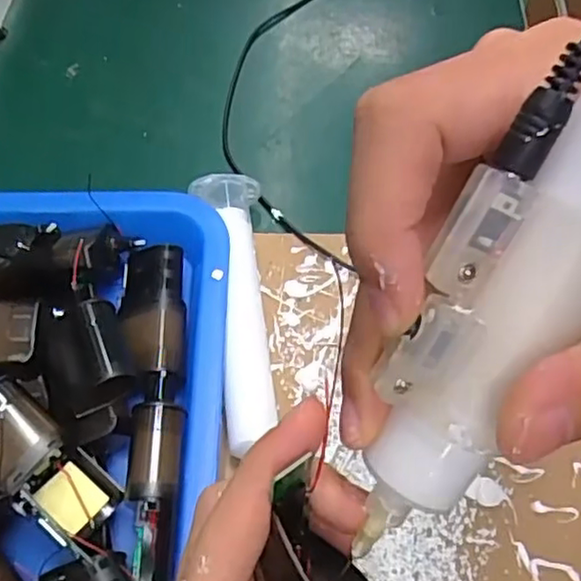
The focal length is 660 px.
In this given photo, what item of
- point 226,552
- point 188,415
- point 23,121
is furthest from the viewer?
point 23,121

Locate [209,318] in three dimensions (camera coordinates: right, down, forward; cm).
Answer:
(-4.1, 1.4, 33.3)

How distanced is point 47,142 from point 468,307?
38.0cm

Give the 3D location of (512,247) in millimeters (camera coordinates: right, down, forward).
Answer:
(44, -9, 135)

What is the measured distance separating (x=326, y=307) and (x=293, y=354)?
1.35 inches

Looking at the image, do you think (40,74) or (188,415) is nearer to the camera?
(188,415)

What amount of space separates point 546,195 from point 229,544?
103 millimetres

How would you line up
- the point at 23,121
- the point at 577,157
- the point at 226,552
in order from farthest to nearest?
the point at 23,121, the point at 226,552, the point at 577,157

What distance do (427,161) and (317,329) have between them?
238 millimetres

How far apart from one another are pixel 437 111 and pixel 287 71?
0.370m

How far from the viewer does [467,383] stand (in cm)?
14.1

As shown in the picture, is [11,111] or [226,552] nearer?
[226,552]

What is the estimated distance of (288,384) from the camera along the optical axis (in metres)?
0.348

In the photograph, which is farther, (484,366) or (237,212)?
(237,212)

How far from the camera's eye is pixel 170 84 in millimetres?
461

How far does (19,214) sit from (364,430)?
27.8 cm

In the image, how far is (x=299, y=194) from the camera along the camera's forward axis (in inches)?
16.18

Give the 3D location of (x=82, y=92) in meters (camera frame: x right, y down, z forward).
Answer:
(-0.149, -0.141, 0.460)

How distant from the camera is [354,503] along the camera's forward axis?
16.9 cm

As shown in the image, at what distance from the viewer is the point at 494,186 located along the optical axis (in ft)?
0.430

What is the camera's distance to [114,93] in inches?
18.06

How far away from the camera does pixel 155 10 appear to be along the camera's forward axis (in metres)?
0.511

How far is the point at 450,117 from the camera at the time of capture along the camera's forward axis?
0.130 m
